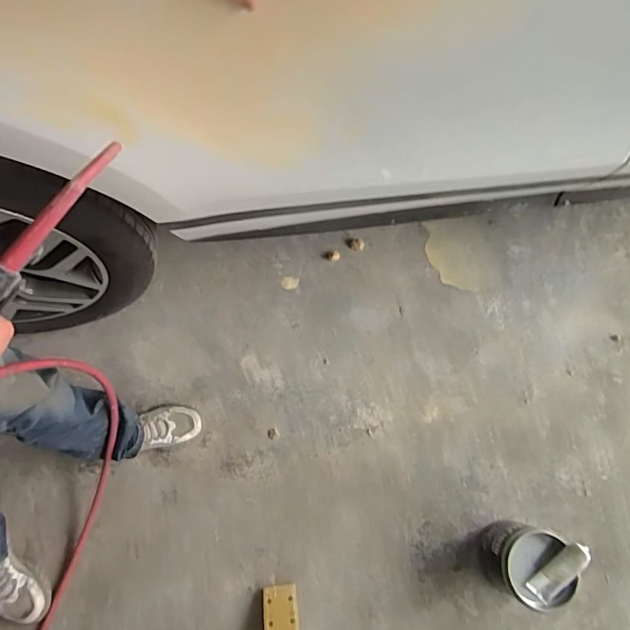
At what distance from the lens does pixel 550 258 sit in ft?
4.225

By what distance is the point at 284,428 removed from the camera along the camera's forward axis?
1.147m

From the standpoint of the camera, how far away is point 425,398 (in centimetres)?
116.2

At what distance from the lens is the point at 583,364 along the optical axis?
1.174 metres

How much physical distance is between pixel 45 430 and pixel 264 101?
67.0cm

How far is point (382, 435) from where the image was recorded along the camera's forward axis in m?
1.136

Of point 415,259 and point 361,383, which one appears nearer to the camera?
point 361,383

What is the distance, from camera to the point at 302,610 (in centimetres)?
103.9

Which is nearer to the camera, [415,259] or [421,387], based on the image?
[421,387]

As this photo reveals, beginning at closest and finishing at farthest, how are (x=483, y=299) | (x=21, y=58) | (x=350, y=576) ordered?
(x=21, y=58)
(x=350, y=576)
(x=483, y=299)

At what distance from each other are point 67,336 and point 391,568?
984mm

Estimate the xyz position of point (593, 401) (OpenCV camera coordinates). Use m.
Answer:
(0.696, 0.215, 1.146)

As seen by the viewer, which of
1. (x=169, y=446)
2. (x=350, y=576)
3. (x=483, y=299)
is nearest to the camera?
(x=350, y=576)

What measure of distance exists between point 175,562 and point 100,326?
62.5cm

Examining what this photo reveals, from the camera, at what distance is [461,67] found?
57.0 cm

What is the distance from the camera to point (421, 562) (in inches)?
40.86

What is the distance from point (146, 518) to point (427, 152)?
996 mm

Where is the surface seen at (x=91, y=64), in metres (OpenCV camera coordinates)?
(-0.244, -0.274, 0.501)

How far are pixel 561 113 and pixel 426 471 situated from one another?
80.2cm

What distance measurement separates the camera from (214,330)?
1241 millimetres

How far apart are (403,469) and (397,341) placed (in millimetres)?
317

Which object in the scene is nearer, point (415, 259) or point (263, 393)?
point (263, 393)

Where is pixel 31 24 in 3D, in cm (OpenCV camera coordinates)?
(-28.2, -28.8, 45.7)
